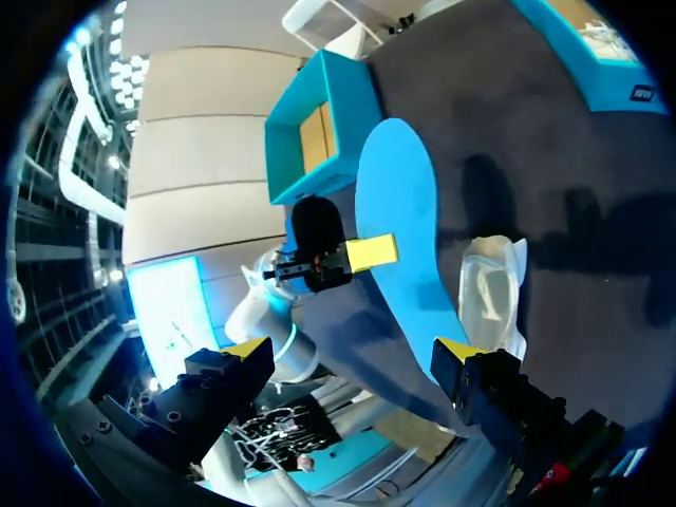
Operator: Compute the depth difference, the point at <224, 336> minus the insole at <399, 222>. Measure in inches.
Robot: 54.4 in
Operator: Compute the depth difference, the point at <377, 390> minus the point at <504, 214>. Measure in inches.
Robot: 13.2 in
Operator: Compute the depth difference, the point at <371, 101> minus the point at <330, 258>. Measure in inches.
Robot: 7.1 in
Operator: What distance separates the insole at <399, 222> from the point at <377, 390> (inches)?
Robot: 25.0 in
Operator: Can you estimate how far the point at <371, 101> is from the point at <224, 336> (inches)?
Robot: 73.8 in
Operator: Tell me the distance from the viewpoint to the point at <312, 348>. Measure in inches.
Robot: 15.0 in
